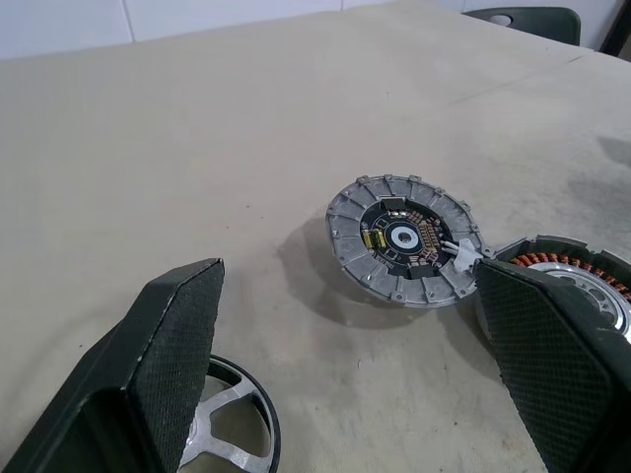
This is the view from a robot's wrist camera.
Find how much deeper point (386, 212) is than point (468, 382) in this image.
The depth of point (386, 212) exceeds that of point (468, 382) by 1.5 inches.
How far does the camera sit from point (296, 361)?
In this image, the depth of point (296, 361) is roughly 7.0 inches.
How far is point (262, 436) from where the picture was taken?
Point (262, 436) appears at a camera distance of 6.0 inches.
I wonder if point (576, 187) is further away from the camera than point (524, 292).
Yes
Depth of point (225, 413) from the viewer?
Looking through the camera, point (225, 413) is about 6.2 inches away.
